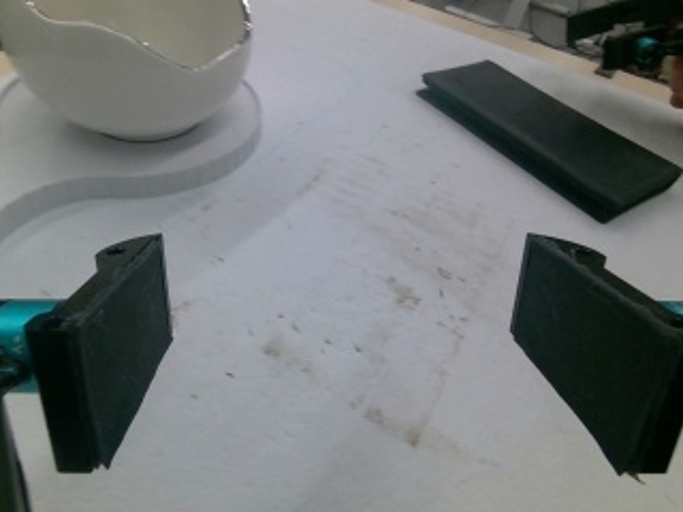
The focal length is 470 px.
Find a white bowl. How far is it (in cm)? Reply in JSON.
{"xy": [133, 65], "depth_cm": 21.8}
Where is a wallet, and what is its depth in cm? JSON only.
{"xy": [605, 171], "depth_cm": 32.0}
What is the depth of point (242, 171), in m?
0.293
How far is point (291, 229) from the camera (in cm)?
26.2
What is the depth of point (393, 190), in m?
0.301
